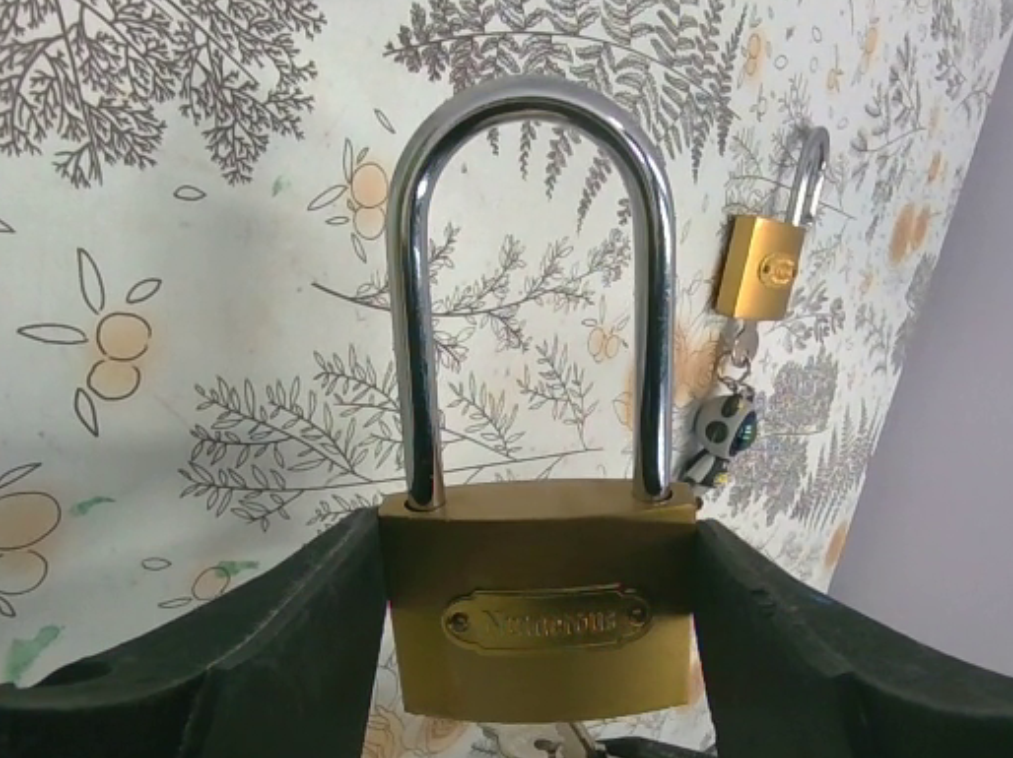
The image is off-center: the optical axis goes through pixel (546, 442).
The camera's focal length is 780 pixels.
Tell me the x, y and z of the steel shackle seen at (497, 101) as seen from the camera, in centimeters, with x right, y down, z forward.

(-0.7, -5.0, 11.2)

Report x, y, z in centimeters for the brass padlock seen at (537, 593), relative to the camera, with axes x right, y down, z forward.

(-0.2, 2.7, 13.8)

